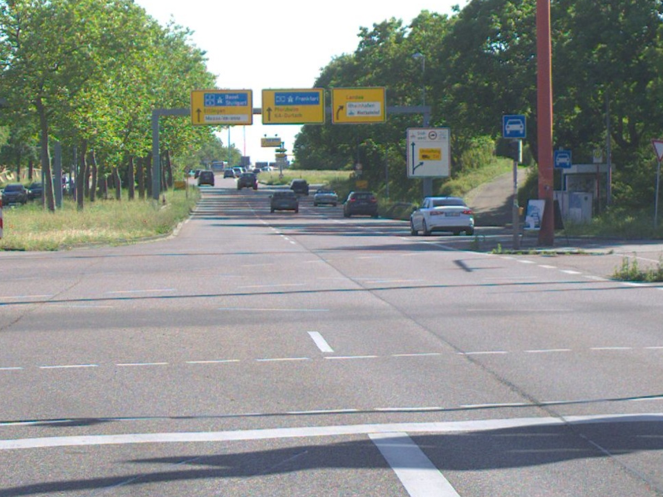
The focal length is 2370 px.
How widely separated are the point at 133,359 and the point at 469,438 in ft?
25.2

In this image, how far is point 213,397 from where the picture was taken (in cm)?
1803

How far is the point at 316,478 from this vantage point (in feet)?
41.8

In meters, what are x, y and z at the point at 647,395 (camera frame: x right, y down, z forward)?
(2.41, 1.11, 18.22)

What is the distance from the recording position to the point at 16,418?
16.2m

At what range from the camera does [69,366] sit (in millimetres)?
21103

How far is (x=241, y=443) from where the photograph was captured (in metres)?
14.5

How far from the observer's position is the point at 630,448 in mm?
14320

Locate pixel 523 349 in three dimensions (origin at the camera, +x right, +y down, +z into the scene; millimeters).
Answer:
(1894, 989, 23442)

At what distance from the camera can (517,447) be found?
1441cm

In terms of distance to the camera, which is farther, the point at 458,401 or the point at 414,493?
the point at 458,401

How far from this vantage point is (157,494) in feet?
38.7

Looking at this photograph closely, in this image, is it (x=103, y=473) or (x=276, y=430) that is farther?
(x=276, y=430)

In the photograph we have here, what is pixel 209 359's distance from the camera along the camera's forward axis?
21.8 m

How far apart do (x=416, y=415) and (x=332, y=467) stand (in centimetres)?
321

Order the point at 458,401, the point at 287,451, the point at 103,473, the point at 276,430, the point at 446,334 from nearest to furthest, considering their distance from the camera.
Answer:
the point at 103,473, the point at 287,451, the point at 276,430, the point at 458,401, the point at 446,334

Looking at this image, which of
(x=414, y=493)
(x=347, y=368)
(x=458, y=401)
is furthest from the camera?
(x=347, y=368)

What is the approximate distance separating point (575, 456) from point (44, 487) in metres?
3.32

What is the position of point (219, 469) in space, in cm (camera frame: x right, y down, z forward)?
(-62, 121, 1302)

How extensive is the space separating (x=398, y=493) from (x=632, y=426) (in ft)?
13.2

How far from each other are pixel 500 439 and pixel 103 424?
2.66 meters

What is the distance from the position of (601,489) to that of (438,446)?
2114 mm

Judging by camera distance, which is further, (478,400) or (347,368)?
(347,368)
